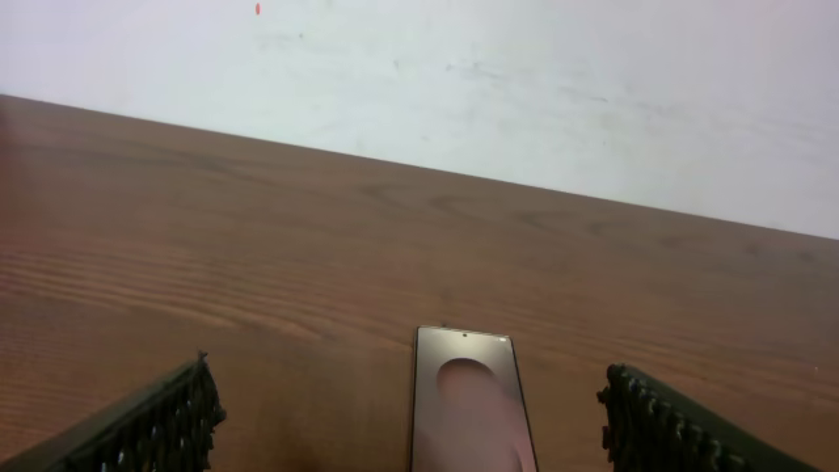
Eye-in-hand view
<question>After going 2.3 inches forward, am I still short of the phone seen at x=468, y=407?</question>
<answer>Yes</answer>
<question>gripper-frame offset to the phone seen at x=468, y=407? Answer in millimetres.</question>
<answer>31 millimetres right / 156 millimetres down / 135 millimetres forward</answer>
